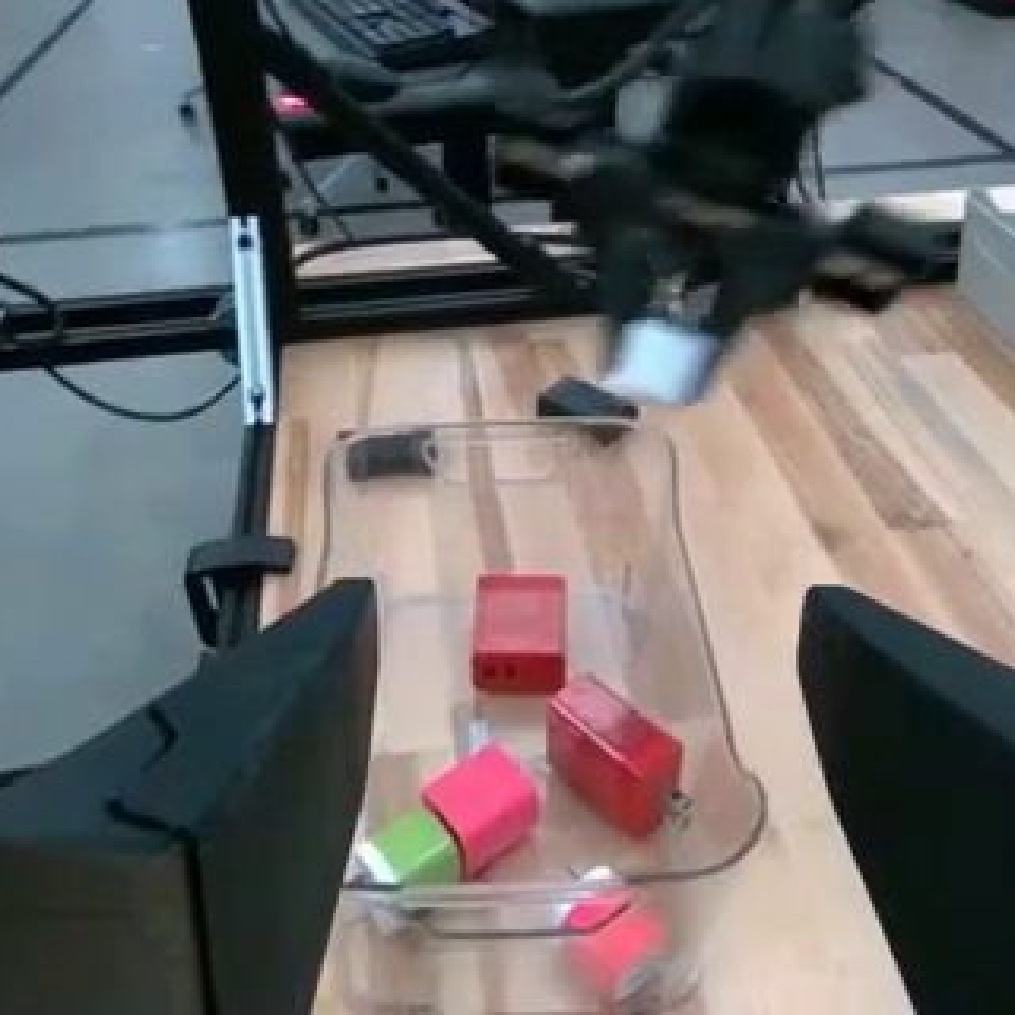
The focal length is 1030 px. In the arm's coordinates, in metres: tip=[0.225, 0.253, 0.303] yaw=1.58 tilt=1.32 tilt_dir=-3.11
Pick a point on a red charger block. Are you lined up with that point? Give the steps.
Red charger block: at (616, 756)
Going straight down, the gripper lands: below the picture
Gap right in the picture ≈ 0.021 m
Gap up in the picture ≈ 0.200 m
Picture right, in the arm's axes = (cos(yaw), sin(yaw)) = (cos(1.58), sin(1.58)) = (-0.009, 1.000)
Picture up, in the arm's axes = (-sin(yaw), cos(yaw)) = (-1.000, -0.009)
Move = gap right × picture right + gap up × picture up = 0.021 × (-0.009, 1.000) + 0.200 × (-1.000, -0.009) = (-0.200, 0.019) m
Target = tip + move = (0.225, 0.253) + (-0.200, 0.019) = (0.025, 0.272) m
Distance to move = √((-0.200)² + 0.019²) = 0.201 m
Lined up (within 0.02 m)? 0.201 ≥ 0.02, so no
